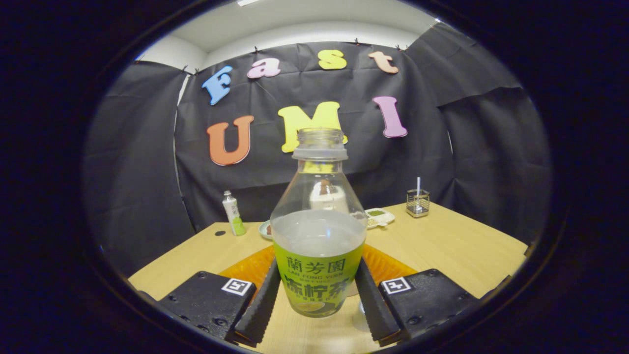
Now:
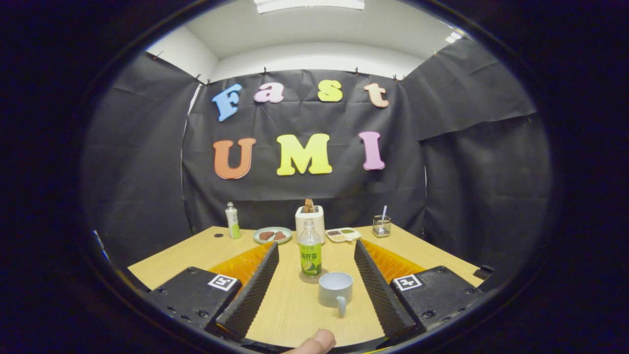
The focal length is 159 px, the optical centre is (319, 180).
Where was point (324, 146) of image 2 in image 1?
[334, 114]
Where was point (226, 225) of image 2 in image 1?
[226, 219]
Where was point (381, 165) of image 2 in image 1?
[403, 132]
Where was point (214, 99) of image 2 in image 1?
[204, 85]
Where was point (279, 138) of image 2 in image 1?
[280, 111]
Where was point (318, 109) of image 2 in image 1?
[322, 77]
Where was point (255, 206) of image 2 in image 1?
[261, 193]
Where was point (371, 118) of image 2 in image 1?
[382, 84]
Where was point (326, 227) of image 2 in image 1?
[350, 210]
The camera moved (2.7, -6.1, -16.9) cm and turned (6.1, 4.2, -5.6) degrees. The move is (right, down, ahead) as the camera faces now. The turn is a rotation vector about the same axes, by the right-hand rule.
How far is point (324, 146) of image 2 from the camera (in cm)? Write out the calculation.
Match in image 1: (334, 114)
Lens distortion: too large to triangulate
Depth ≈ 98.3 cm
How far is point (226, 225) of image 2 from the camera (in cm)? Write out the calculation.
Match in image 1: (226, 219)
Lens distortion: too large to triangulate
Depth ≈ 88.7 cm
